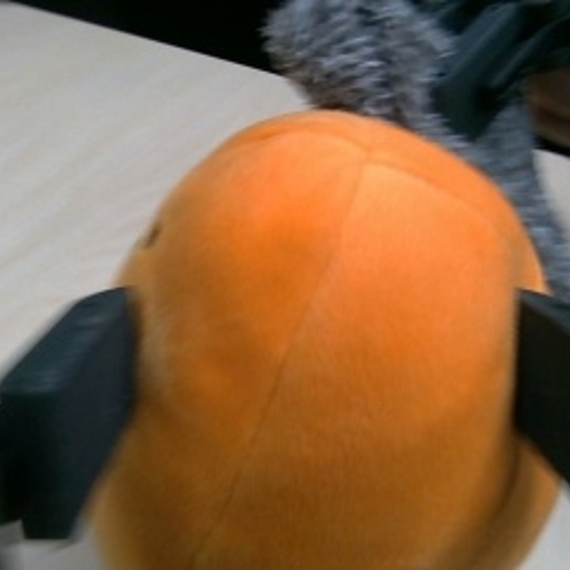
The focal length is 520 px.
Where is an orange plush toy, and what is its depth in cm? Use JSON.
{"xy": [324, 452], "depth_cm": 7.5}
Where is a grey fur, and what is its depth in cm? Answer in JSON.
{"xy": [364, 53], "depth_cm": 12.2}
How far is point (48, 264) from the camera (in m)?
0.250
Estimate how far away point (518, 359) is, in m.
0.088
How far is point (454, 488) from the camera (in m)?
0.081
